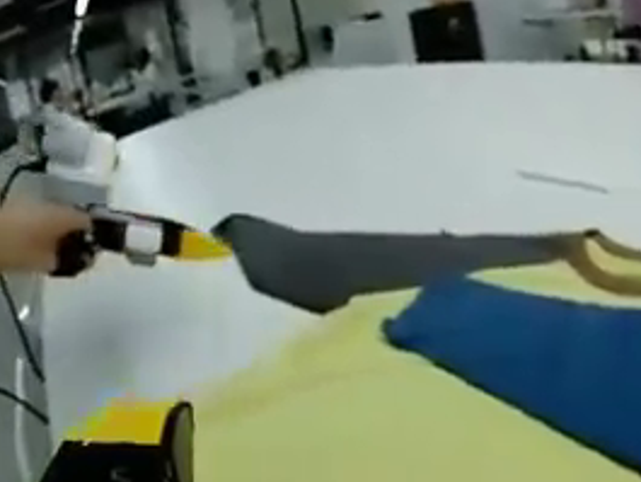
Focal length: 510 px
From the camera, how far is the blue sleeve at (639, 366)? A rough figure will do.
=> about 26cm
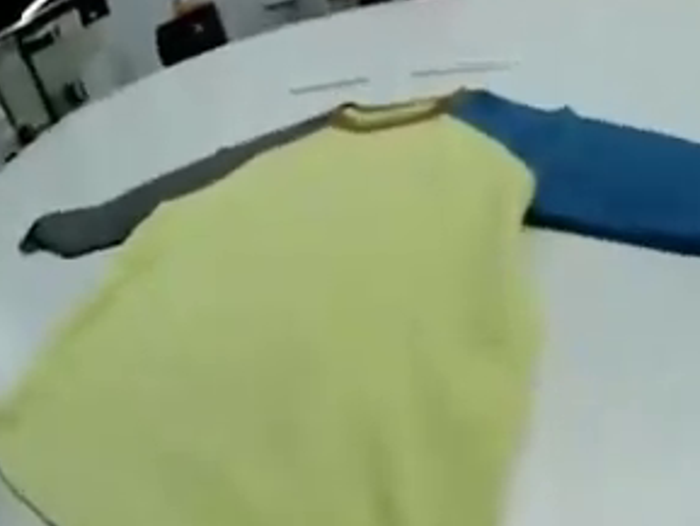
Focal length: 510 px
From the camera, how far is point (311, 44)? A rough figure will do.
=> about 88cm
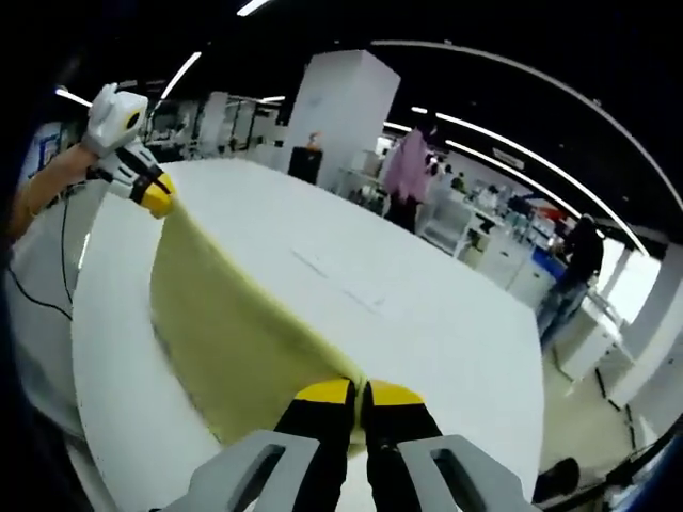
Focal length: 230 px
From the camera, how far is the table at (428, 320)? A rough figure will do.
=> about 47cm
